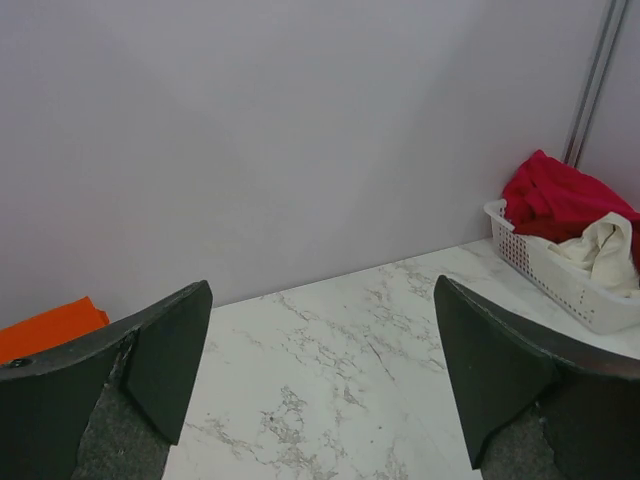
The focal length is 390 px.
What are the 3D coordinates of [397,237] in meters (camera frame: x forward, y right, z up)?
(0.809, 0.148, 0.008)

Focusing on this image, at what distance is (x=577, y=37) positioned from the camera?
2.356ft

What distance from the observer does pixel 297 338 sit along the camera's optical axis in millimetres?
658

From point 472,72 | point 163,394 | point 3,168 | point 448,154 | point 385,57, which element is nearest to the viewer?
point 163,394

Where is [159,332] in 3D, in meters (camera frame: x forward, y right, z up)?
(0.104, -0.044, -0.024)

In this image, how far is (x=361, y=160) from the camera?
690 mm

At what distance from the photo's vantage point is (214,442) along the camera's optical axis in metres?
0.504

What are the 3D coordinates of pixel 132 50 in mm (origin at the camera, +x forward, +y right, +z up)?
(494, -246, 243)

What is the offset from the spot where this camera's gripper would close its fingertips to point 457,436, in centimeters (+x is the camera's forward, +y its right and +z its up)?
(35.1, 17.1, -23.3)

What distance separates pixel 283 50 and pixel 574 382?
1.912ft

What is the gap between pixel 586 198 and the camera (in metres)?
0.740

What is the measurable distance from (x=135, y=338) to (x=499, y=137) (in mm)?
815

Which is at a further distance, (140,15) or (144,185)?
(144,185)

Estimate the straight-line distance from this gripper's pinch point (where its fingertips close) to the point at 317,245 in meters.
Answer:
0.600

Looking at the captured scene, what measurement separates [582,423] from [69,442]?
8.8 cm

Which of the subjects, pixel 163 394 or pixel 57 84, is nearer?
pixel 163 394

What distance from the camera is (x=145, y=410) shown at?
0.096 metres

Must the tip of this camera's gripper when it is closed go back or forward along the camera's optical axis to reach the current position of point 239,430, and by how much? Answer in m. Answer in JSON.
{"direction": "forward", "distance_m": 0.367}

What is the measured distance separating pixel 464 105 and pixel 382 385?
505mm

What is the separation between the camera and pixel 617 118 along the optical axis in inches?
29.89

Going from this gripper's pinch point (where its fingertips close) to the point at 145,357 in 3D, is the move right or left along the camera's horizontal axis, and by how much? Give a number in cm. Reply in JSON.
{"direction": "left", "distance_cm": 4.3}

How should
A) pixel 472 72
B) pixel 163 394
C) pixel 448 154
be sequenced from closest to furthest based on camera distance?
pixel 163 394 → pixel 472 72 → pixel 448 154

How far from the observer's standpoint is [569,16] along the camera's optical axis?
690 millimetres

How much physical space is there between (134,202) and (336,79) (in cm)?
36.1

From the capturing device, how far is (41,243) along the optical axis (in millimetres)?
572

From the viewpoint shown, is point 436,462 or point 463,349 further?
point 436,462

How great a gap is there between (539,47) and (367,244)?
1.562 ft
